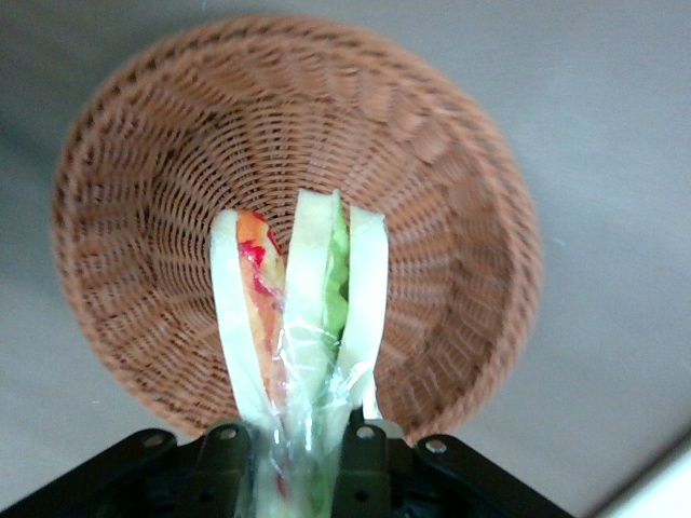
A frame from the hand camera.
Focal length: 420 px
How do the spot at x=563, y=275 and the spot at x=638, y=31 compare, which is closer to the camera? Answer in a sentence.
In this photo, of the spot at x=563, y=275 and the spot at x=638, y=31, the one closer to the camera is the spot at x=638, y=31.
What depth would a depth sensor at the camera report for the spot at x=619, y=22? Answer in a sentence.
Along the camera's viewing axis, the spot at x=619, y=22 is 229 mm out.
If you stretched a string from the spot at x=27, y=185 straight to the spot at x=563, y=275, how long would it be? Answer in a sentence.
The actual distance between the spot at x=27, y=185 and the spot at x=563, y=275 is close to 387 mm.
